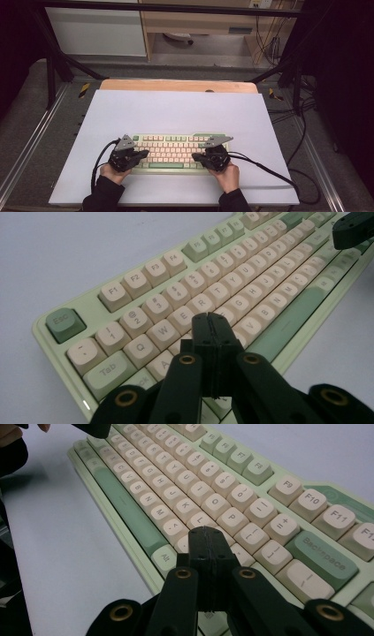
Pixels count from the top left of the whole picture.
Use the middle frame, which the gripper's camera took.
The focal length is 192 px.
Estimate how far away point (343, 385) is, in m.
0.154
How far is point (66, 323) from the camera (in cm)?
11.8
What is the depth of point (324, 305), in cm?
16.5
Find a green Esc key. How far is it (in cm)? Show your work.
Position in the image: (64, 323)
Edge pixels: (57, 311), (73, 337)
Apparent span = sqrt((73 - 57)^2 + (337 - 311)^2) = 31 px
Real span: about 1.8 cm
Distance from the camera = focal length * real span / apparent span = 192 * 1.8 / 31 = 11.1 cm
